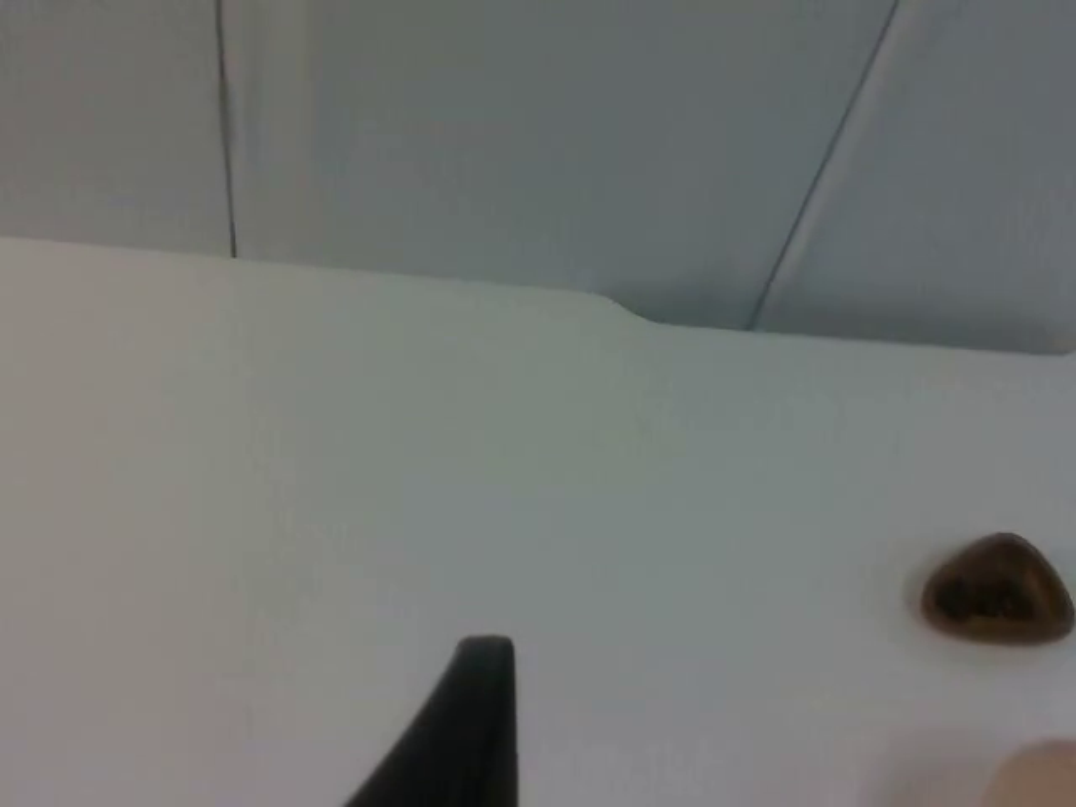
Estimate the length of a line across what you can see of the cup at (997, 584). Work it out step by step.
True size ≈ 7.1 cm
Edges: (997, 533), (997, 644)
Size in the image = 644 − 533 = 111 px
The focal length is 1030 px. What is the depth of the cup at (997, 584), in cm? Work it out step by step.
Distance from the camera = focal length × true size ÷ size in the image = 1030 × 7.1 ÷ 111 = 65.9 cm
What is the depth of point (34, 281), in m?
0.685
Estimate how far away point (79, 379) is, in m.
0.639
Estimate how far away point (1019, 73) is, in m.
0.656
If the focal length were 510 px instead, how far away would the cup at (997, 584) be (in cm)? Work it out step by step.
Distance from the camera = focal length × true size ÷ size in the image = 510 × 7.1 ÷ 111 = 32.6 cm
